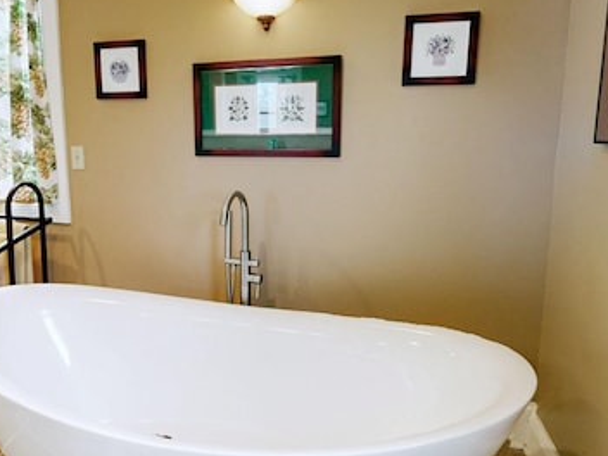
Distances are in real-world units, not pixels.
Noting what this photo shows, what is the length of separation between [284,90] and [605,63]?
111 centimetres

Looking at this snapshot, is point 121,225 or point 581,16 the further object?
point 121,225

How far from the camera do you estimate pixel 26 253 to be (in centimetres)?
221

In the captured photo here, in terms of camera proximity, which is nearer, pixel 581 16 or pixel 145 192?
pixel 581 16

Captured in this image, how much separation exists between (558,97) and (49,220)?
2.30 metres

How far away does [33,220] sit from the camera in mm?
2306

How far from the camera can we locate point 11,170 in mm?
2255

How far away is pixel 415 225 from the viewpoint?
2.03 meters

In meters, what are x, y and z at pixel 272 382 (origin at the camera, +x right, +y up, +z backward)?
(-0.13, -0.56, -1.73)

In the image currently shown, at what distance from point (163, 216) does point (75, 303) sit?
1.90ft

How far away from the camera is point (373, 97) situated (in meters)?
1.96

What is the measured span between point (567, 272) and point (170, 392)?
1.52 metres

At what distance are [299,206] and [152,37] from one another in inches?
40.4

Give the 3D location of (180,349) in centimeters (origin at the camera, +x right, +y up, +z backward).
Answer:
(-48, -46, -179)

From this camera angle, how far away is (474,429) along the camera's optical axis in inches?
42.9

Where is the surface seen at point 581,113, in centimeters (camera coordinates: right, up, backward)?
(92, 39, -170)

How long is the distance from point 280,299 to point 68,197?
1.19 m

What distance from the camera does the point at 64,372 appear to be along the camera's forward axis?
174 cm

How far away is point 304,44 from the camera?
1.95 metres

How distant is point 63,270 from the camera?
93.6 inches
